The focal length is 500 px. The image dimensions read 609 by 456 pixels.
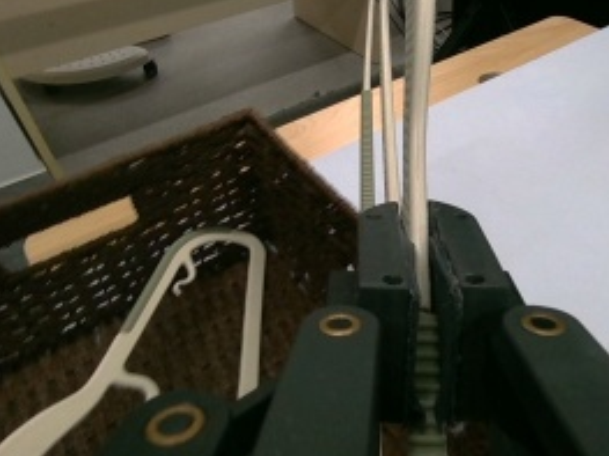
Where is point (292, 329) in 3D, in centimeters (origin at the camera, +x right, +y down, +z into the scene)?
(-0.7, 6.9, 34.6)

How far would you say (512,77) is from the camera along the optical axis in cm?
57.9

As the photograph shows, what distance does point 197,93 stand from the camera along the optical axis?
1.775m

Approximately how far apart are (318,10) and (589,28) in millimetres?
1502

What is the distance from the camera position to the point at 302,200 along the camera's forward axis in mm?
311

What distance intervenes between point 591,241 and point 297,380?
0.403 metres

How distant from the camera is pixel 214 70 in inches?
74.23

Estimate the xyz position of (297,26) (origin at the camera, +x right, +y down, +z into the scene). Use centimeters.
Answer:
(-2.4, -85.2, 211.6)

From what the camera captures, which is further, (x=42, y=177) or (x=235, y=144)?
(x=42, y=177)

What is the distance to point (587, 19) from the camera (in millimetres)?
1292

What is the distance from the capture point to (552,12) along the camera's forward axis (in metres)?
1.389

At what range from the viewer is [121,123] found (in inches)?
65.79

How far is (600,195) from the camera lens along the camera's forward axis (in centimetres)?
42.5

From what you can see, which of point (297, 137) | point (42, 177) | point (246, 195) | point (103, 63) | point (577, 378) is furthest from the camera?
point (103, 63)

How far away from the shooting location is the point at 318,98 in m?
1.705

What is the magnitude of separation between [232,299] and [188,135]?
0.395 feet

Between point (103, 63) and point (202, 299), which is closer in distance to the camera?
point (202, 299)

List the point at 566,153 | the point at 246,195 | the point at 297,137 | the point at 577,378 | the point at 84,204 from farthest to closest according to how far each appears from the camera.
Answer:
the point at 297,137, the point at 566,153, the point at 246,195, the point at 84,204, the point at 577,378

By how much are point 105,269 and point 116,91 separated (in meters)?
1.632

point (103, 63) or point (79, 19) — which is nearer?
point (79, 19)

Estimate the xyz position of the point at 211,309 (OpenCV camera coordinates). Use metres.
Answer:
(-0.064, 0.057, 0.366)

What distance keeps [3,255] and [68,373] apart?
8.7 centimetres

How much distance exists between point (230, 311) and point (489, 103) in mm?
373
